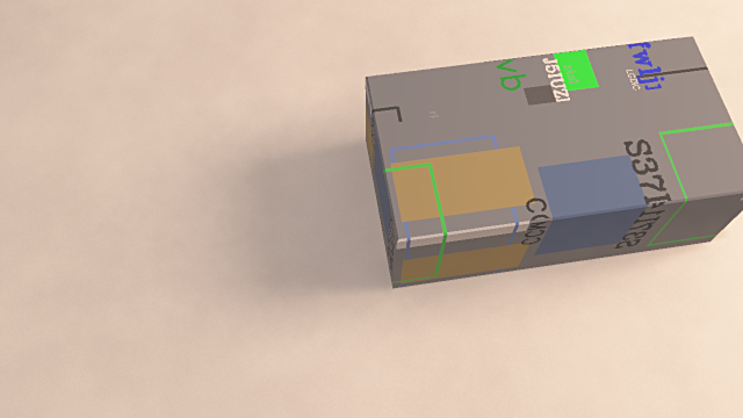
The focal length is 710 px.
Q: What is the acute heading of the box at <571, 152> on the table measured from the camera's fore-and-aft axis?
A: 80°
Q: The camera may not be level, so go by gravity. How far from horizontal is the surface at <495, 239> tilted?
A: 90°
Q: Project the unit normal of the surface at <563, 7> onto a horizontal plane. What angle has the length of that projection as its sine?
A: 0°
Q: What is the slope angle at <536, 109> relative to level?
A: 0°
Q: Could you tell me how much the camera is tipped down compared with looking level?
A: 63°
